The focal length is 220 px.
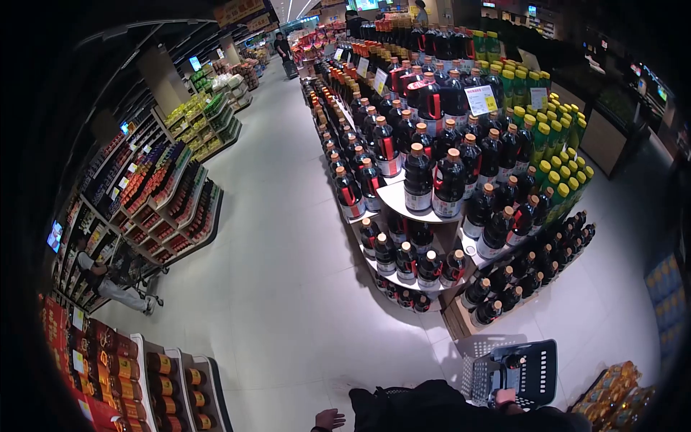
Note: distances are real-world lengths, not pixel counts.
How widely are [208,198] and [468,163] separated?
265.6 cm

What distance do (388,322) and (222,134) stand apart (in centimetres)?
378.4

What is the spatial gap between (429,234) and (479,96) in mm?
591

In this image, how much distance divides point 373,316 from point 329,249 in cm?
65.8

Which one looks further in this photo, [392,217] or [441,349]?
[441,349]

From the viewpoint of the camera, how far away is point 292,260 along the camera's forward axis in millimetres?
1784

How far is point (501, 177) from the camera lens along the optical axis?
73.5 cm

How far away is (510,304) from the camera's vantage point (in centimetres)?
73.6

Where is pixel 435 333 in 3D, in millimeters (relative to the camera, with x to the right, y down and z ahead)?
(503, 763, 1329)

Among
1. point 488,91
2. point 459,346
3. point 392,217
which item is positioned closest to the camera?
point 488,91

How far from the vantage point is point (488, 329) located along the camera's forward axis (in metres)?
1.209

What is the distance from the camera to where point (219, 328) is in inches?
59.52

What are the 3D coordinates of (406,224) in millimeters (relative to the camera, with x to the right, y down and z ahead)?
(184, 10, 914)

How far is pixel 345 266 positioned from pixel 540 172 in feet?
4.844

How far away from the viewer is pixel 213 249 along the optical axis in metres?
2.050

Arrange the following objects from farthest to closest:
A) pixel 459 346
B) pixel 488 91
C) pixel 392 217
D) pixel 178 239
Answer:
pixel 178 239, pixel 459 346, pixel 392 217, pixel 488 91

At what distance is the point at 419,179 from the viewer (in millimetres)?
679

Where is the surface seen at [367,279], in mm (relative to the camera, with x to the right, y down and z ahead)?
(34, 431, 1654)

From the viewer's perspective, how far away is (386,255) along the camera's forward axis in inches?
36.28

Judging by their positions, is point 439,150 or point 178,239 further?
point 178,239

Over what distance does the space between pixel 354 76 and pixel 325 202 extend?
1.160 meters

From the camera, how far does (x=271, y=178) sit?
237.1 cm

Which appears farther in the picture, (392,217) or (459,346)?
(459,346)
